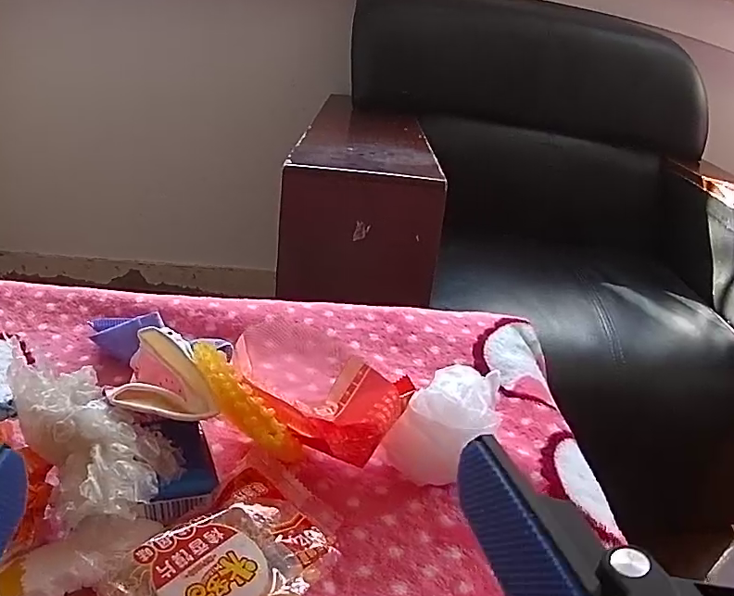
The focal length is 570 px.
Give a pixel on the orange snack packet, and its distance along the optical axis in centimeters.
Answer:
[231, 586], 17.7 centimeters

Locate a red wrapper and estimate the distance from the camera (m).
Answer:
(353,415), 0.246 m

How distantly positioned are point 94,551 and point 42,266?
147.1cm

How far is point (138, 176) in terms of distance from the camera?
4.357 ft

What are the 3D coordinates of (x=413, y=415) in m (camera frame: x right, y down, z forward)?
(0.024, 0.057, 0.277)

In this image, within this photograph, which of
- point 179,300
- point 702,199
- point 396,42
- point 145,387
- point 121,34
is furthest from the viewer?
point 121,34

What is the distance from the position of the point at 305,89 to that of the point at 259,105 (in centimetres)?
11.5

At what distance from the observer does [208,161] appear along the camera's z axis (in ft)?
4.330

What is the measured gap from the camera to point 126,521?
203 mm

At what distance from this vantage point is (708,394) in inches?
27.68

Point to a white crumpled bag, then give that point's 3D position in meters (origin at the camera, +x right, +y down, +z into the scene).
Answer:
(441, 425), at (0.037, 0.061, 0.270)

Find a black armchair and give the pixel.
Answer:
[564,192]

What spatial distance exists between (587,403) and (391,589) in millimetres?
544

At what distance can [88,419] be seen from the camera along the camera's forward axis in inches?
8.21

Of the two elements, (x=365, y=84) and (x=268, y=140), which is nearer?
(x=365, y=84)

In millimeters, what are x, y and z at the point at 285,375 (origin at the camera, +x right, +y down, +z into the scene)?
(-36, 35, 253)

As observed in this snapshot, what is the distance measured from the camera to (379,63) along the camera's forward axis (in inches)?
41.49

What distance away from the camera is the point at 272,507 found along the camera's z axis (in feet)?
0.716

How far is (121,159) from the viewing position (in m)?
1.304

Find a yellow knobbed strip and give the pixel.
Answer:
[246,405]

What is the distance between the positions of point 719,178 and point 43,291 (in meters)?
1.150

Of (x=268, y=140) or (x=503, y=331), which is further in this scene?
(x=268, y=140)
